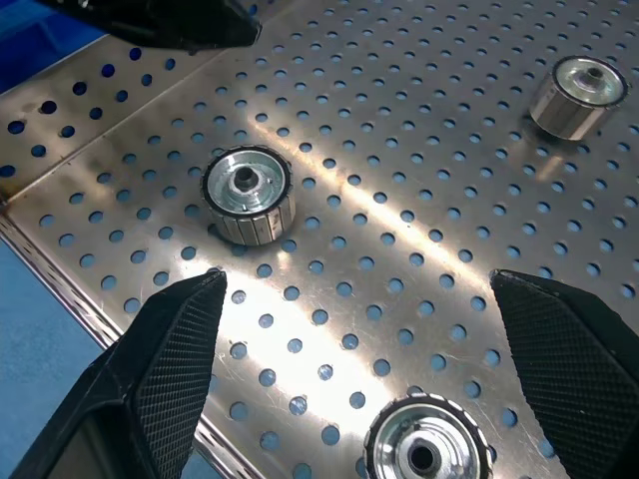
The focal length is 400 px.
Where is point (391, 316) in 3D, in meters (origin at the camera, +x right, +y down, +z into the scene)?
(0.034, 0.034, 0.174)

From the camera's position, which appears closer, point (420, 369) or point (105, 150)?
point (420, 369)

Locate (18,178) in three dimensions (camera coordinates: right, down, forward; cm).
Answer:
(-14.3, -2.9, 19.1)

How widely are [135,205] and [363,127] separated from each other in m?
0.129

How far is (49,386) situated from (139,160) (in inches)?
4.48

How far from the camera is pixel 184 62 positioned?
227 millimetres

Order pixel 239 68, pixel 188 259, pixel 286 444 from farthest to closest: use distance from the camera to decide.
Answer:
pixel 239 68 → pixel 188 259 → pixel 286 444

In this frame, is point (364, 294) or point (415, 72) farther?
point (415, 72)

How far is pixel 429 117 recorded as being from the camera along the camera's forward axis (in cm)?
22.8

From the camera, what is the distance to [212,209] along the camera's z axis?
0.162 meters

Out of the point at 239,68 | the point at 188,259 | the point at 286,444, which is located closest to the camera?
the point at 286,444

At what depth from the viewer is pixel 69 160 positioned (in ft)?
0.671

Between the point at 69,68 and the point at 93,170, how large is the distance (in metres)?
0.048

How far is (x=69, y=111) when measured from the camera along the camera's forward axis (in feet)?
0.629

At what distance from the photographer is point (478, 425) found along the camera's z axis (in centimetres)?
15.4

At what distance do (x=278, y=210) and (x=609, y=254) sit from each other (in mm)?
161

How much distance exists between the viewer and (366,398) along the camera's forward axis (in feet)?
0.520

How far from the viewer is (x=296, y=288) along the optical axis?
0.179 metres

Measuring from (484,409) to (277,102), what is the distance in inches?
7.38

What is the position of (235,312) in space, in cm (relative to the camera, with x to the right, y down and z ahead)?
(-3.4, 3.2, 17.3)

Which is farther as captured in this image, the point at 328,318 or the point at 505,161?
the point at 505,161

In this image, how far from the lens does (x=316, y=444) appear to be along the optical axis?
15.0 cm
